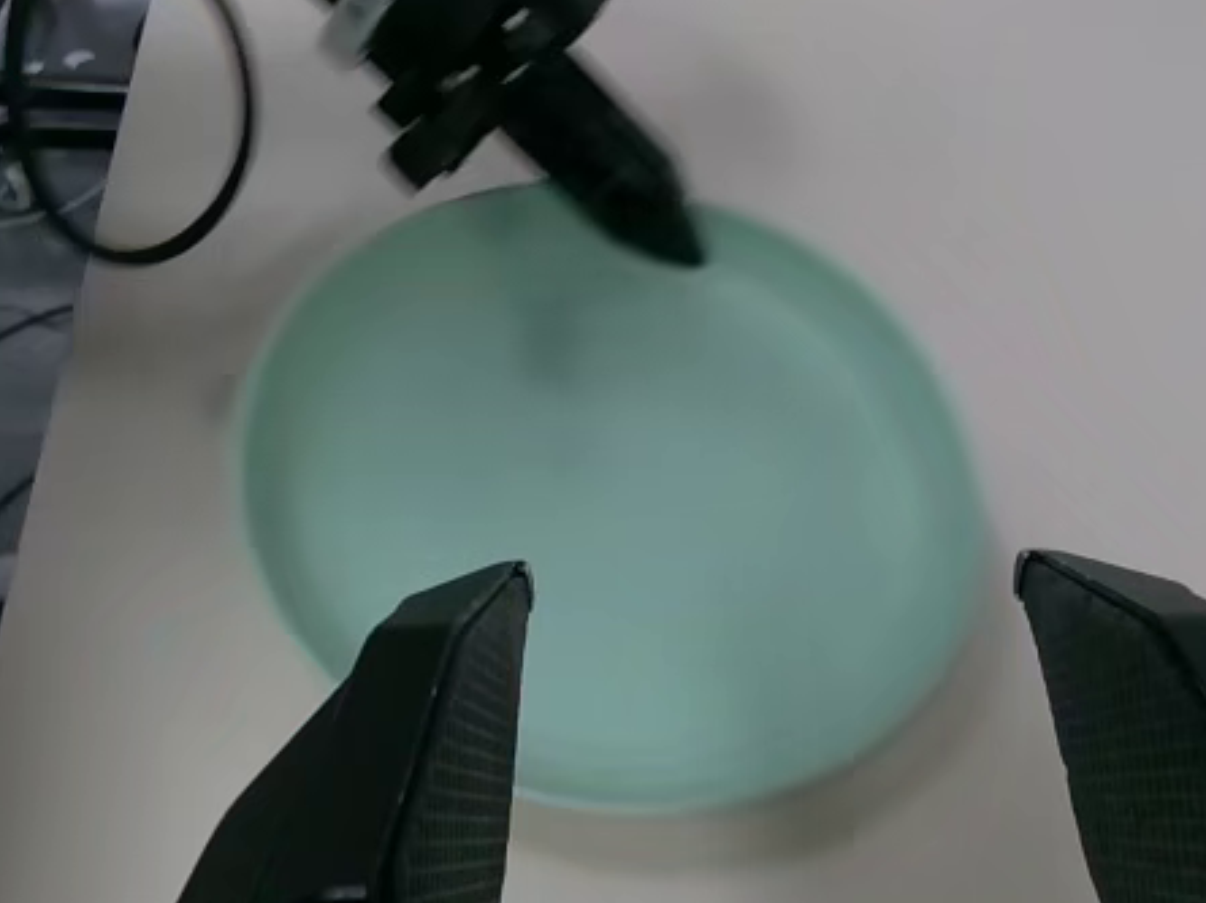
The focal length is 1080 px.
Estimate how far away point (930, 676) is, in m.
0.269
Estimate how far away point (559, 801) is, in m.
0.232
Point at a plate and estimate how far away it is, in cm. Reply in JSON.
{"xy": [630, 508], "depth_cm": 28.3}
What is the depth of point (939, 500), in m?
0.304
